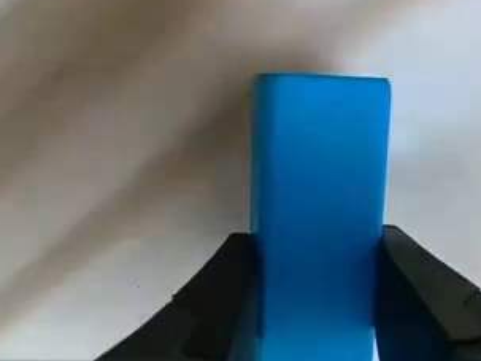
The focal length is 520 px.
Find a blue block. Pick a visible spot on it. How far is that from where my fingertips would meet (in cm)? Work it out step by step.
Where the fingertips would meet: at (297, 258), depth ≈ 10.9 cm
Blue block: at (319, 250), depth ≈ 9.5 cm
Forward = object depth - fingertip depth = 9.5 - 10.9 = -1.4 cm
Right of the fingertips ≈ 0.3 cm
Down from the fingertips ≈ -0.4 cm
Straight-line distance = √(forward² + right² + down²) = √((-1.4)² + 0.3² + (-0.4)²) = 1.5 cm
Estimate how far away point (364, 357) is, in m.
0.098
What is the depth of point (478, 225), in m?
0.125
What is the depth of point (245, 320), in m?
0.080
